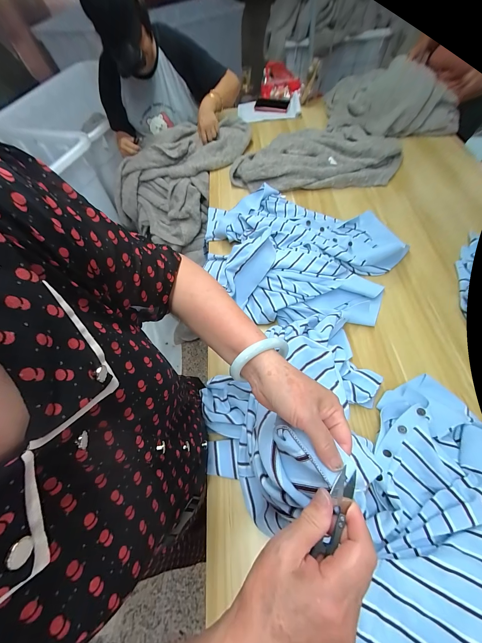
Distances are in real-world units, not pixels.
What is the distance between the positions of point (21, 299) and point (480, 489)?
617mm

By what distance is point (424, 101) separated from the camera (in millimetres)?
838

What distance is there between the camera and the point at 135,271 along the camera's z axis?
0.237 meters

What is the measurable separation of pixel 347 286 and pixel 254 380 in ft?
1.573

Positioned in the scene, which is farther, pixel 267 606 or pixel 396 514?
pixel 396 514

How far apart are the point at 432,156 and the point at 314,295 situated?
673 mm

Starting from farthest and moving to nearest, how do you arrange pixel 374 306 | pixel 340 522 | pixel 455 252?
pixel 455 252 > pixel 374 306 > pixel 340 522

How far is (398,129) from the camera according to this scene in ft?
2.891

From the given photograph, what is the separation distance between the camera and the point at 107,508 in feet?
0.565

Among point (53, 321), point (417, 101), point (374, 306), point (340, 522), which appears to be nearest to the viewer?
point (53, 321)

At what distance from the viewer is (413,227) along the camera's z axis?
721 millimetres

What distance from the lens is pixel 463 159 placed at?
28.77 inches

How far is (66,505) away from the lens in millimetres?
151

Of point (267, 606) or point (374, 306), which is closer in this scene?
point (267, 606)

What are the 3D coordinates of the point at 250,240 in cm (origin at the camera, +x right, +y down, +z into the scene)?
(2.6, -21.9, 63.7)

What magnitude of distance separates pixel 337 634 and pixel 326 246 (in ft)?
2.218

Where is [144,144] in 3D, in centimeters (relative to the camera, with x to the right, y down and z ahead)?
(-43.6, -79.8, 106.6)

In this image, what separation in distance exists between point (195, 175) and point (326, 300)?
791mm

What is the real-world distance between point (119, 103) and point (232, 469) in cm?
153.0

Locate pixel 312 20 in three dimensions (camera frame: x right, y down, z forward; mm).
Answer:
(311, -1302, 1022)

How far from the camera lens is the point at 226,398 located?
50.1 centimetres

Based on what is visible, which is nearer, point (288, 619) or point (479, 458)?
point (288, 619)

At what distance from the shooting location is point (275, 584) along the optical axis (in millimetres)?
165
